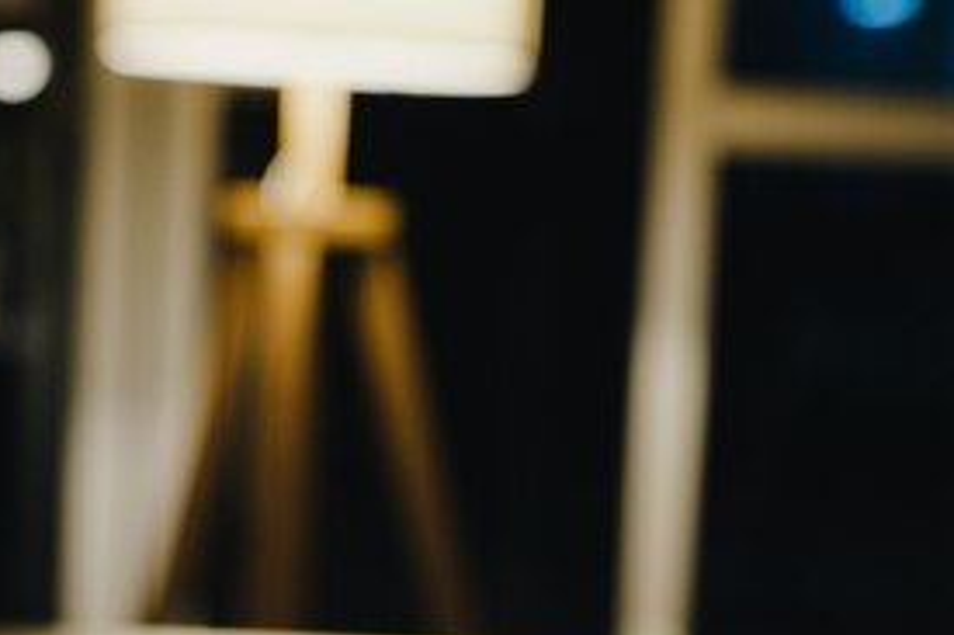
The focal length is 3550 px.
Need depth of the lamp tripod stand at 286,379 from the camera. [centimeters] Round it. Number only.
302
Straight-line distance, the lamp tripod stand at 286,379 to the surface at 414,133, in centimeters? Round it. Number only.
68
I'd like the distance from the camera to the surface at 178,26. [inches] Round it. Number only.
94
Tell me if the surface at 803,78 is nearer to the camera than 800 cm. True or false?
true
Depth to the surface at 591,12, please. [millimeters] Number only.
3555
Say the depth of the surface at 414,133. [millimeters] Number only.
3624
